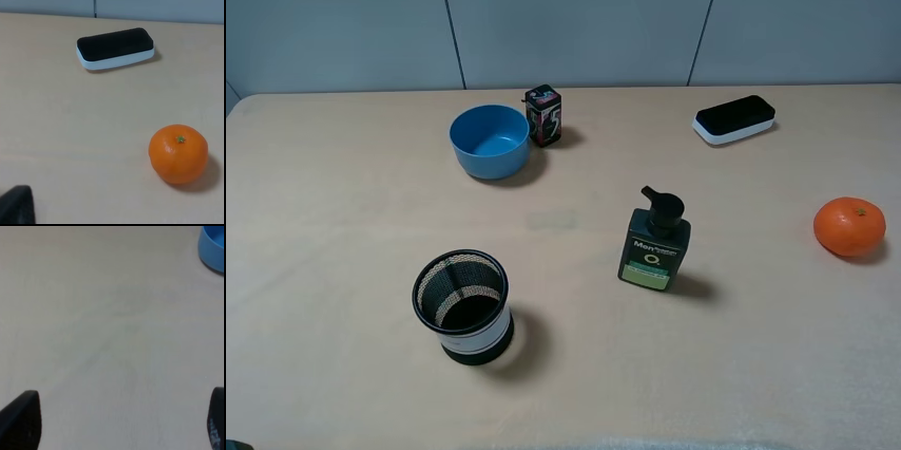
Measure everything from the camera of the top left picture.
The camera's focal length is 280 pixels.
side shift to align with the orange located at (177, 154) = 4.4 cm to the right
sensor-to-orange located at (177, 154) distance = 34.5 cm
